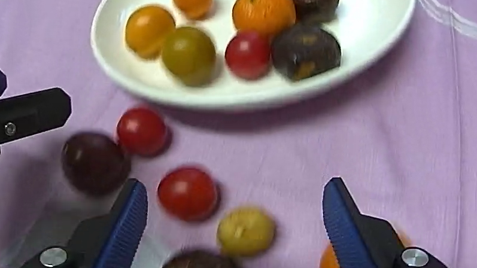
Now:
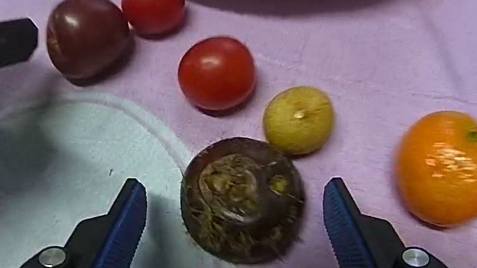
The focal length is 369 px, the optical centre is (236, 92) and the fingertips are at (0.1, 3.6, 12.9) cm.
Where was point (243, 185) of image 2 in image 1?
out of view
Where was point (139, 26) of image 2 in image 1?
[132, 150]
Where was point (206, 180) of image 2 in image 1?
out of view
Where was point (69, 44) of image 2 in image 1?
[77, 171]
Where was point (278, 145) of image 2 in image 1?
[227, 252]
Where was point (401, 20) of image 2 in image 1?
[355, 124]
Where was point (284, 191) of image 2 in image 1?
out of view
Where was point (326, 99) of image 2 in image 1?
[265, 215]
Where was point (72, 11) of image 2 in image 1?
[77, 146]
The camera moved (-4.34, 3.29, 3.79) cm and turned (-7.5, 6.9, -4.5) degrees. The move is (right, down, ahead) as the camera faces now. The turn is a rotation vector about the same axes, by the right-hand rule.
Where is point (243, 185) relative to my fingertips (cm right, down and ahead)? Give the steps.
Match in image 1: out of view, so can't triangulate
Depth by eye ≈ 11.2 cm
Right of the camera = (x - centre x) * depth / focal length = (243 - 236) * 11.2 / 369 = 0.2 cm
Down from the camera = (y - centre y) * depth / focal length = (185 - 92) * 11.2 / 369 = 2.8 cm
From the fingertips = (right, down, depth) - fingertips = (0.2, 2.8, 11.2) - (0.1, 3.6, 12.9) = (0.1, -0.8, -1.7) cm
Between the fingers? maybe
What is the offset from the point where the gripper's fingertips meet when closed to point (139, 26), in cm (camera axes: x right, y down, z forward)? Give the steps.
Match in image 1: (132, 150)
Lens distortion: too large to triangulate
Depth by eye ≈ 16.5 cm
Right of the camera ≈ -4.5 cm
Down from the camera ≈ -3.1 cm
From the fingertips = (right, down, depth) - fingertips = (-4.5, -3.1, 16.5) - (0.1, 3.6, 12.9) = (-4.6, -6.7, 3.6) cm
Between the fingers? no
